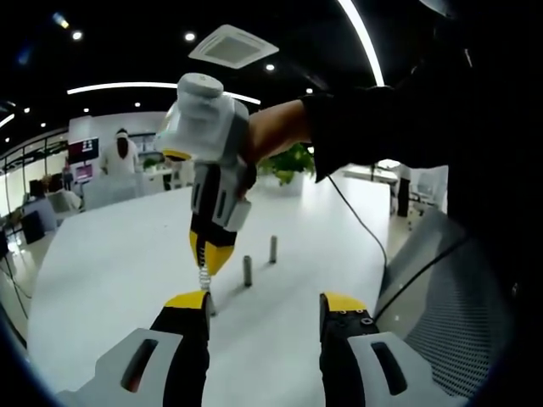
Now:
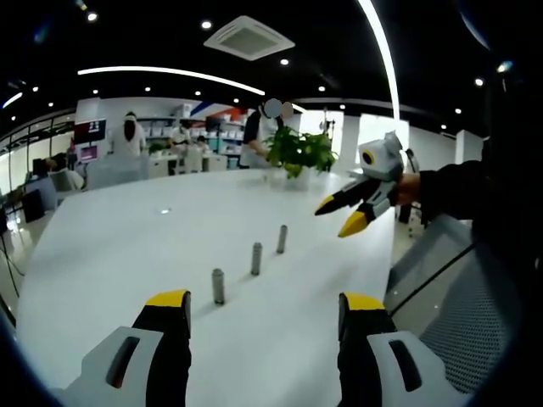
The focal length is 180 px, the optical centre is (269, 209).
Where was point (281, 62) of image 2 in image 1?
[266, 68]
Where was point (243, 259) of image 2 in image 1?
[236, 271]
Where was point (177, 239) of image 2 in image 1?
[174, 256]
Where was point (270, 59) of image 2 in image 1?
[255, 66]
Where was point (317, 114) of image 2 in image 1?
hidden
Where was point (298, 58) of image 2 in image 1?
[282, 62]
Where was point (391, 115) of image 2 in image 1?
hidden
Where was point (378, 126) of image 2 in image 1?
hidden
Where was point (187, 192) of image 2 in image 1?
[182, 208]
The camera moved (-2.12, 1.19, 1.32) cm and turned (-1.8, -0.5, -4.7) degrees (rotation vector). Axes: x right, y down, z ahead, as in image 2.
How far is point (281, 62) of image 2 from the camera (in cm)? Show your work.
Same point in image 1: (266, 68)
Lens distortion: too large to triangulate
Estimated depth ≈ 287.9 cm
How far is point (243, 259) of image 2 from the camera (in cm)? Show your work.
Same point in image 1: (236, 271)
Lens distortion: small
With the camera's turn undone = (236, 271) rotated by (1.8, 0.5, 4.7) degrees = (233, 262)
Parallax in x = 233 - 243 = -10 px
Pixels from centre = 233 - 269 = -36 px
Depth = (focal length · move right - pixels from centre · move ahead) / parallax = (180 · (-2.12) - (-36) · 1.32) / (-10) = (-381.6 - (-47.52)) / (-10) = -334.08 / (-10) = 33.4 cm
